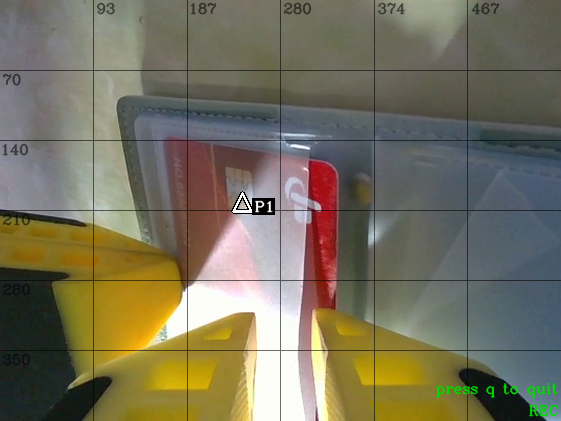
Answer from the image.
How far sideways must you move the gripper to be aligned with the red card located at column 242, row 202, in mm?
10 millimeters to the left
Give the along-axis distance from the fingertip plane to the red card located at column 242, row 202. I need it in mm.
19 millimeters
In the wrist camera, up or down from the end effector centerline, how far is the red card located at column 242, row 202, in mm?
23 millimeters up
